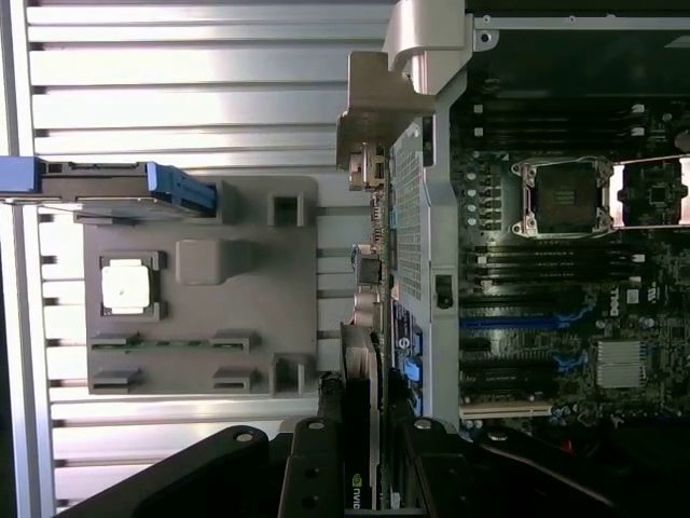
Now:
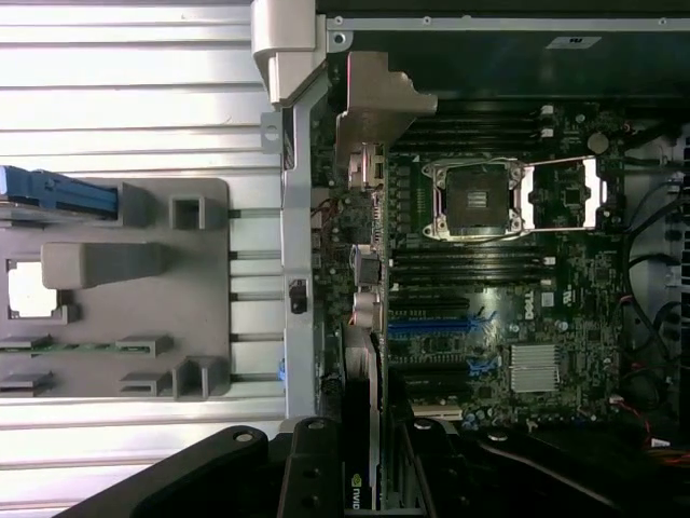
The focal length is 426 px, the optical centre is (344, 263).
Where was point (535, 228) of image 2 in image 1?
[623, 226]
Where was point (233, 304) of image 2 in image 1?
[320, 302]
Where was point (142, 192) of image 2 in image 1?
[233, 190]
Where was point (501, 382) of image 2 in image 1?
[587, 378]
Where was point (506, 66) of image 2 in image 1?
[617, 65]
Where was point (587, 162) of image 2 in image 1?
[683, 160]
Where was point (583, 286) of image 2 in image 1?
[668, 283]
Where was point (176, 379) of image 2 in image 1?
[273, 376]
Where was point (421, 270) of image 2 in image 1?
[508, 267]
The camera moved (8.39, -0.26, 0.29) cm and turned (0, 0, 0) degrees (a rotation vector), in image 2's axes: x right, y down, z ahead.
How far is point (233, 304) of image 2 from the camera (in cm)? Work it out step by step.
In image 1: (320, 302)
Lens distortion: small
With the camera's turn undone = (320, 302) rotated by (0, 0, 0) degrees = (320, 302)
Shift in x = 320 - 233 = 87 px
Pixels from centre = 320 - 344 = -24 px
Depth = (focal length × move right - pixels from centre × move ahead) / shift = (426 × 8.39 - (-24) × 0.29) / 87 = (3574.14 - (-6.96)) / 87 = 3581.1 / 87 = 41.2 cm
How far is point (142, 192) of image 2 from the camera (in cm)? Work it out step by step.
In image 1: (233, 190)
Lens distortion: small
With the camera's turn undone = (233, 190) rotated by (0, 0, 0) degrees = (233, 190)
Shift in x = 233 - 142 = 91 px
Pixels from centre = 233 - 344 = -111 px
Depth = (focal length × move right - pixels from centre × move ahead) / shift = (426 × 8.39 - (-111) × 0.29) / 91 = (3574.14 - (-32.19)) / 91 = 3606.33 / 91 = 39.6 cm
